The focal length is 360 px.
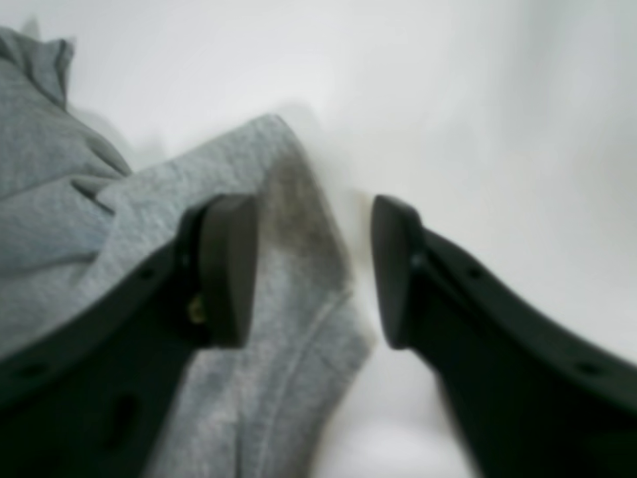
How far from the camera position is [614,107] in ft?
0.363

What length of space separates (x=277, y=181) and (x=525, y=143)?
8.3cm

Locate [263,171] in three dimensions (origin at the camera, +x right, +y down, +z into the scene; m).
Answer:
(-0.020, -0.024, 0.132)

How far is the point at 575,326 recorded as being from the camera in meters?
0.111

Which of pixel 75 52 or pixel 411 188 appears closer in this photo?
pixel 411 188

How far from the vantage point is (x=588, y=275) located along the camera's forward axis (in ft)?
0.363

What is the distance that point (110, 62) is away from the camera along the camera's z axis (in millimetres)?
197

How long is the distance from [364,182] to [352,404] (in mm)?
82

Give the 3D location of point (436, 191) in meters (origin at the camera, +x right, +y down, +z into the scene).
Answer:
(0.041, -0.017, 0.129)

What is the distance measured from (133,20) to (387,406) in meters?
0.225

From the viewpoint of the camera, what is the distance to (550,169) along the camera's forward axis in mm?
116

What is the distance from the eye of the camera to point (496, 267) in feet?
0.395

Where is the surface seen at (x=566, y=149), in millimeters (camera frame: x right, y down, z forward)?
(78, -28, 115)

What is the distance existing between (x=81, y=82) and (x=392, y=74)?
180 mm

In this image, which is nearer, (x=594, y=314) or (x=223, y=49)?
(x=594, y=314)

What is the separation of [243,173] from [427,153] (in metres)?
0.067

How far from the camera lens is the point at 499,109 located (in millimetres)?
123

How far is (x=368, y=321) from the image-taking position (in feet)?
0.418

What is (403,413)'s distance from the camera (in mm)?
130

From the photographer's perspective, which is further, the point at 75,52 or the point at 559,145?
the point at 75,52

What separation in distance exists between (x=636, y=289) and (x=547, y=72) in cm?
7.2
